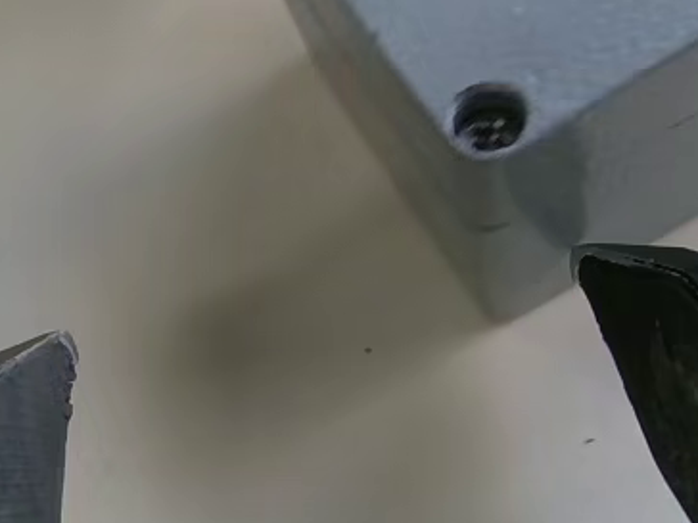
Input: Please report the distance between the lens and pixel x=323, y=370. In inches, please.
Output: 4.6in
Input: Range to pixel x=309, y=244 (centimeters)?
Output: 12.5cm
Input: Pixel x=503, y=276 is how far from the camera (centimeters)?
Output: 9.6cm
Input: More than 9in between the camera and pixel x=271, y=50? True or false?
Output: false
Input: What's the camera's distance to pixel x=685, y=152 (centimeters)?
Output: 8.3cm
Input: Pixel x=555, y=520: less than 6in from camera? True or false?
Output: true
